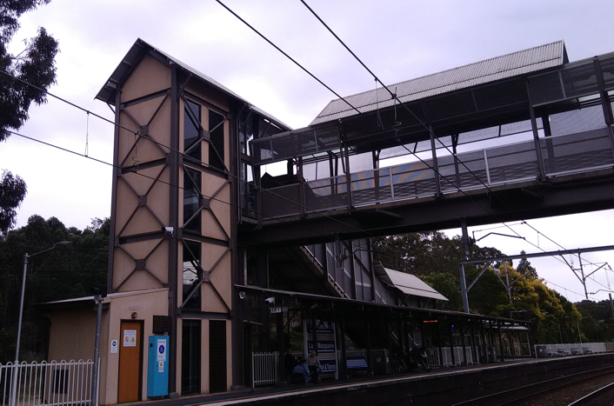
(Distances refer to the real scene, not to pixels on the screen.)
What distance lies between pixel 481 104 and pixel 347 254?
10.7 meters

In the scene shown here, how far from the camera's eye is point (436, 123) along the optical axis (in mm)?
20391

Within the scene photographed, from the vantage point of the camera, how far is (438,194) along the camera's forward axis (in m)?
18.3

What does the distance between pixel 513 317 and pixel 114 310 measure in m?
39.8

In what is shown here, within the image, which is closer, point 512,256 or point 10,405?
point 10,405

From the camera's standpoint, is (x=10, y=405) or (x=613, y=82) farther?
(x=613, y=82)

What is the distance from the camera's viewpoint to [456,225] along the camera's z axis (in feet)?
62.9

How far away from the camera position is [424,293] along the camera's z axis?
3691 centimetres

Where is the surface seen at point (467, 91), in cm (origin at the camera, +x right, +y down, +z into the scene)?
(562, -390, 1884)

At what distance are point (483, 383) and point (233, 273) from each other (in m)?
10.4

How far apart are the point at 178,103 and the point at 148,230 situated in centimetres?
478

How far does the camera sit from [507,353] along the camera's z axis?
153ft

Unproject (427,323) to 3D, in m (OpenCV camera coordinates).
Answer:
(6.44, 6.46, 28.78)

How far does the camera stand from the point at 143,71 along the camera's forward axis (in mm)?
21234

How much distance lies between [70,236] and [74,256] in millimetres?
2495

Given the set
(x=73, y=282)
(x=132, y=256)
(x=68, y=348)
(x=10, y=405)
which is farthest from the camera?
(x=73, y=282)

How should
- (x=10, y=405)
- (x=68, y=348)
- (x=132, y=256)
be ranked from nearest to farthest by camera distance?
(x=10, y=405) → (x=68, y=348) → (x=132, y=256)

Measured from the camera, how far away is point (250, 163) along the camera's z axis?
2309cm

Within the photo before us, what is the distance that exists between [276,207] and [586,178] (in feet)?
36.4

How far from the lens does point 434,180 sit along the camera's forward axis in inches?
737

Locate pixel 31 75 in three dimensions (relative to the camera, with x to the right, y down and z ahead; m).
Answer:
(-11.60, -5.39, 22.69)

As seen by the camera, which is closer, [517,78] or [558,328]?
[517,78]

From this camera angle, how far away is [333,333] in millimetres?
22781
